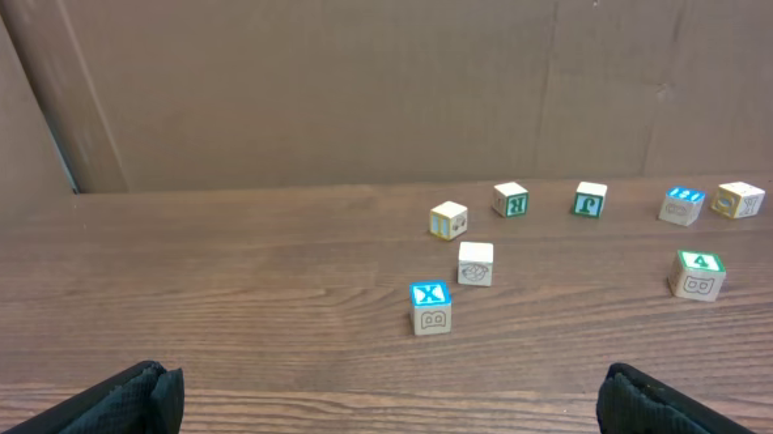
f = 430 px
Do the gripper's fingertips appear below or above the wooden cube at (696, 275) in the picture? below
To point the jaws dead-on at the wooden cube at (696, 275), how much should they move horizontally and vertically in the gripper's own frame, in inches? right by 10.6; down by 4.4
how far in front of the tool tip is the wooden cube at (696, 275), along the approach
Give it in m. 0.232
